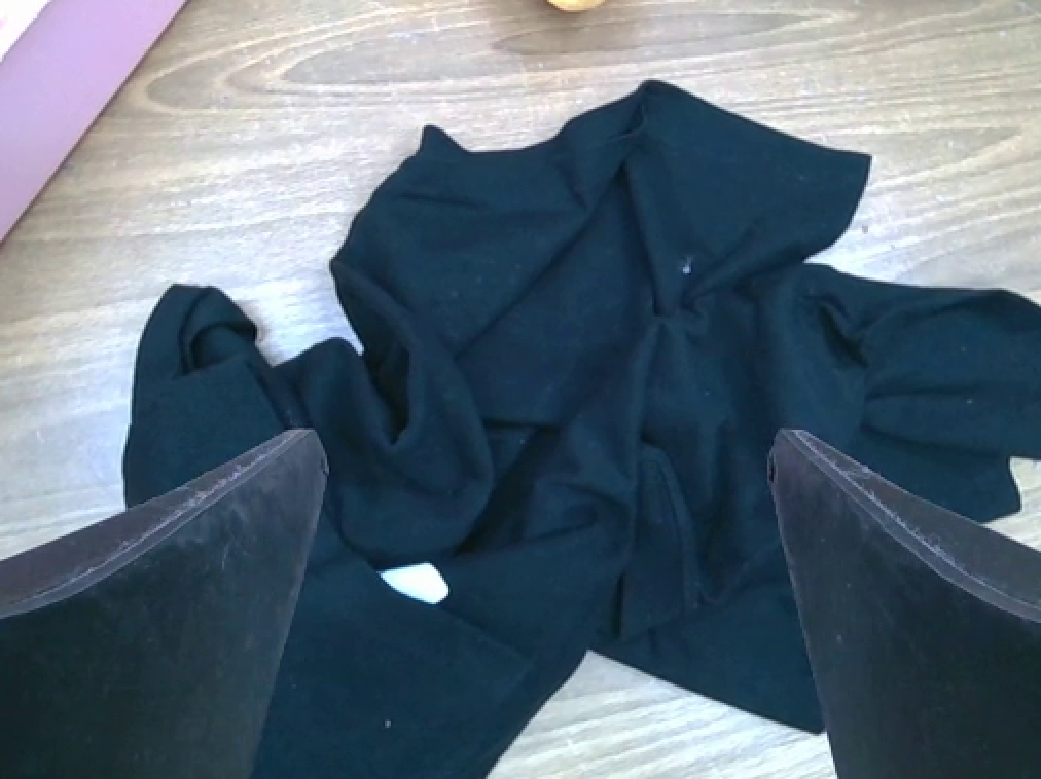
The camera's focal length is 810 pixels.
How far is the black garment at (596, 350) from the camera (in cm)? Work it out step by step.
True size ≈ 24.1 cm
Edges: (541, 144), (685, 685)
Size in pixels = √((685 − 541)² + (685 − 144)²) = 560 px
Depth = focal length × true size ÷ size in pixels = 810 × 24.1 ÷ 560 = 34.9 cm
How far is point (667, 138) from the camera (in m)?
0.374
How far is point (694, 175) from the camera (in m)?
0.375
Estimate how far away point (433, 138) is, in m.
0.343
